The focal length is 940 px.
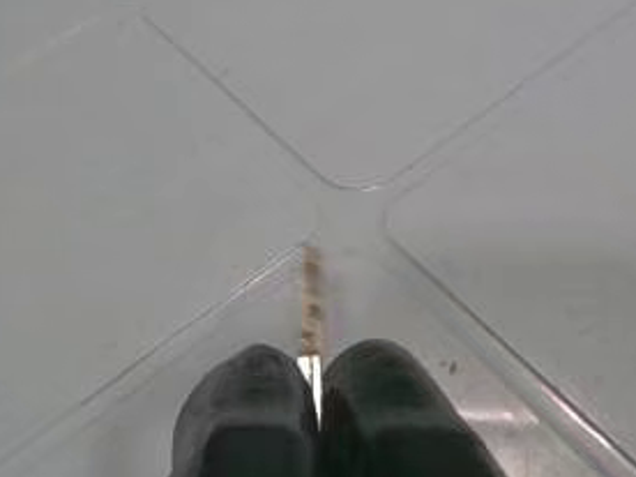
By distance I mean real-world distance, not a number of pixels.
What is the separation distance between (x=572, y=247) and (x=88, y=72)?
131mm

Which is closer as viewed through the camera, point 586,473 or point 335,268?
point 586,473

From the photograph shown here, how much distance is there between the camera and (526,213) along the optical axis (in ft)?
0.555

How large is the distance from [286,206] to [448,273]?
1.45 inches

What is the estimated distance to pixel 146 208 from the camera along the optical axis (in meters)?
0.189

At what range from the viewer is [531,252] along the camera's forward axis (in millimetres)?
162

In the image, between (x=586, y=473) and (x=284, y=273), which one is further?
(x=284, y=273)

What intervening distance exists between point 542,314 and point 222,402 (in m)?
0.077

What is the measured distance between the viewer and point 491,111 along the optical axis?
19.5 cm

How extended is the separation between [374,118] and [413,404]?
123 millimetres

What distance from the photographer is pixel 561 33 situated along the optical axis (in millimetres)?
213

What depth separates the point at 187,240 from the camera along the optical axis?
7.05 inches

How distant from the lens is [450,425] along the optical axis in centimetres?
8.1

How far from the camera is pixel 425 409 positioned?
0.083m

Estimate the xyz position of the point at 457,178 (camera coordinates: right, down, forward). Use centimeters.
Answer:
(2.5, -1.1, 18.0)

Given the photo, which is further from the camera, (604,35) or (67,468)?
(604,35)

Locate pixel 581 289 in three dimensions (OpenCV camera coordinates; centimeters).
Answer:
(4.1, 0.8, 15.3)

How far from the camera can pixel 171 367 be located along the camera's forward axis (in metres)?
0.156

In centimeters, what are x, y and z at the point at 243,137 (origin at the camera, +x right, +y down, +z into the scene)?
(-1.7, -2.1, 20.3)

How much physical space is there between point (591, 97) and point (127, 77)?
10.6 cm

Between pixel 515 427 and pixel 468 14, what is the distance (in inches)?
4.68
